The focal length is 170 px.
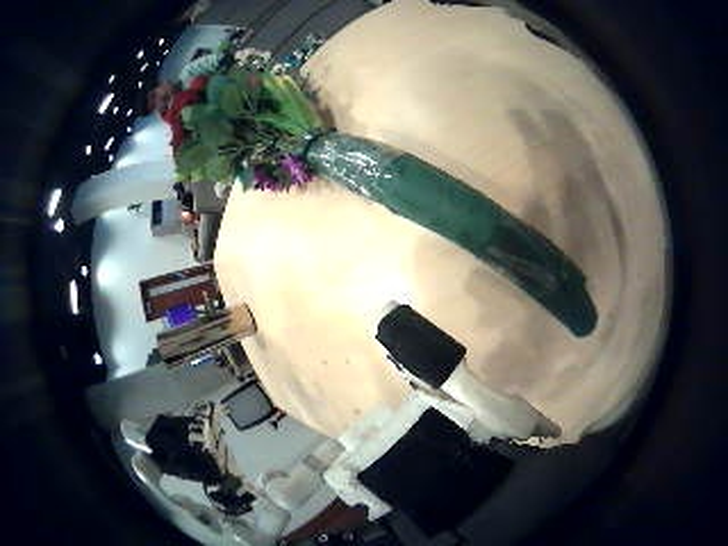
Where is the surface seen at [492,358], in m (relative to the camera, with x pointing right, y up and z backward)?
(0.124, -0.083, -0.123)

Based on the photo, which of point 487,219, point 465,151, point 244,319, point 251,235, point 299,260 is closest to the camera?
point 487,219

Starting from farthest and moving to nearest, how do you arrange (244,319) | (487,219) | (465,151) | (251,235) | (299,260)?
1. (244,319)
2. (251,235)
3. (299,260)
4. (465,151)
5. (487,219)

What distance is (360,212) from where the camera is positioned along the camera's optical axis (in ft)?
0.573

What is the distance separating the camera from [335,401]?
28.7cm

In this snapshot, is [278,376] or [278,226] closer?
[278,226]

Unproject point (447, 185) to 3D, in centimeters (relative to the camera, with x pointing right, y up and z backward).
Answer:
(5.0, 4.8, -8.6)

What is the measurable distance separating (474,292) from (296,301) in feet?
0.834

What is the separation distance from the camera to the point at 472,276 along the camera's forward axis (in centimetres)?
12.6

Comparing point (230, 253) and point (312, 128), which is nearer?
point (312, 128)

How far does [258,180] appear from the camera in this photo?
6.07 inches

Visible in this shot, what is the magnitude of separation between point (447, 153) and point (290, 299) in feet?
0.985

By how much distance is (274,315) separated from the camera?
1.132 ft

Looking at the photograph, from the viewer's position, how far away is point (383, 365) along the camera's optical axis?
7.82 inches

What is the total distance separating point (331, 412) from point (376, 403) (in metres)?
0.176

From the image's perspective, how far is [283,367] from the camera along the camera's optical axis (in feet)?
1.302

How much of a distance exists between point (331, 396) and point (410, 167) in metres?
0.385

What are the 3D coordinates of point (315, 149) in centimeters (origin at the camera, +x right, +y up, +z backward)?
(-3.7, 9.9, -12.2)

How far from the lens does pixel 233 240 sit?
426mm

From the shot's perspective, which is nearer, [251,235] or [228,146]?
[228,146]

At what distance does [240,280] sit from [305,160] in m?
0.458

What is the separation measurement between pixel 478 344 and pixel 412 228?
0.124 metres

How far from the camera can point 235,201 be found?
374mm
